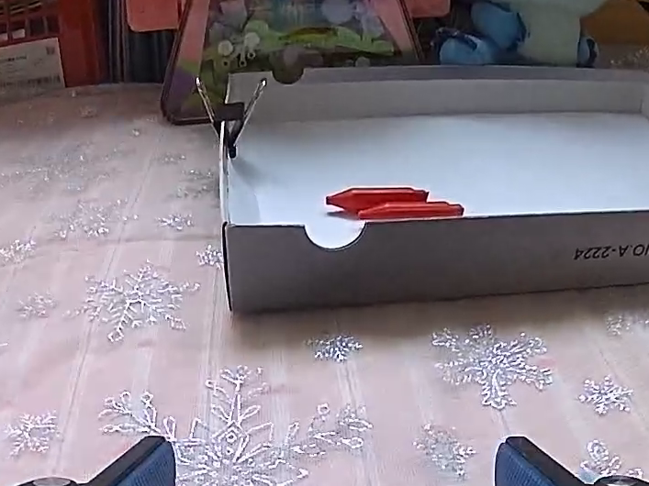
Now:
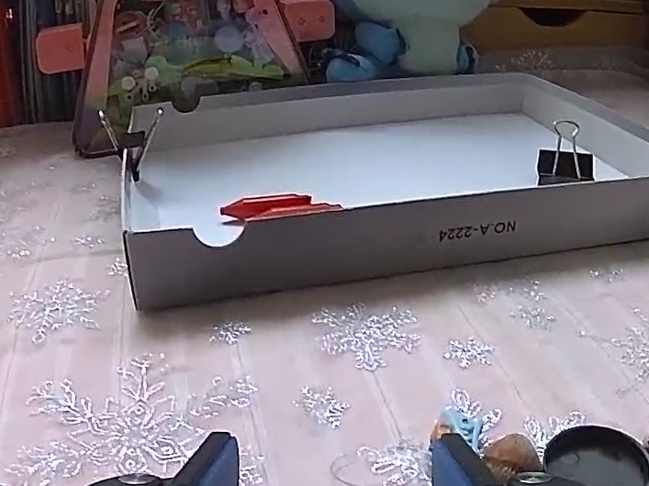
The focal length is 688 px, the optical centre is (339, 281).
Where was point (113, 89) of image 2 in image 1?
[208, 53]
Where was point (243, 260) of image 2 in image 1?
[357, 265]
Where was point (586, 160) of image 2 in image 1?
out of view
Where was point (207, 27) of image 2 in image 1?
out of view
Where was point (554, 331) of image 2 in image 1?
out of view
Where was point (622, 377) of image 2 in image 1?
out of view
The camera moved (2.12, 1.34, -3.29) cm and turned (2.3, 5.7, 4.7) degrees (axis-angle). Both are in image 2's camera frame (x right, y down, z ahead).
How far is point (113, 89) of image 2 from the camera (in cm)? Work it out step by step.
In image 1: (208, 53)
Lens distortion: too large to triangulate
Depth ≈ 46.8 cm
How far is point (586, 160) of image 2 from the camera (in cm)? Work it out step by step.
In image 1: out of view, so can't triangulate
Depth ≈ 38.9 cm
